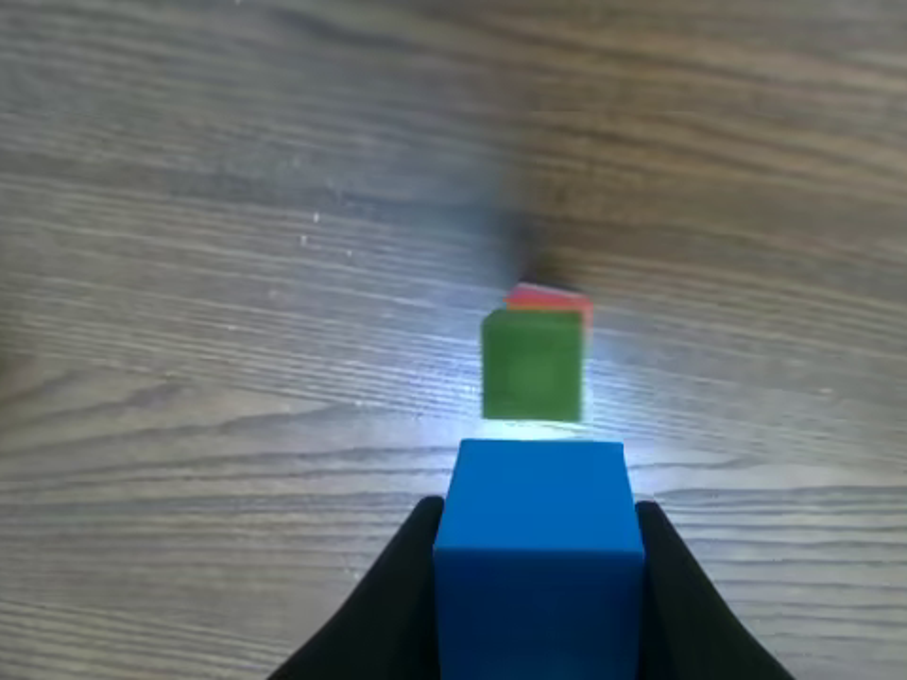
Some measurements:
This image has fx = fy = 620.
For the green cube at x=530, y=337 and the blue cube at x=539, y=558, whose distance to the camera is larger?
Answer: The farther one is the green cube.
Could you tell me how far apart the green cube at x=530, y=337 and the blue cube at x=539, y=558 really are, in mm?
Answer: Looks like 113 millimeters.
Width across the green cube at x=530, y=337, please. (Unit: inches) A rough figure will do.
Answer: Around 1 inch across.
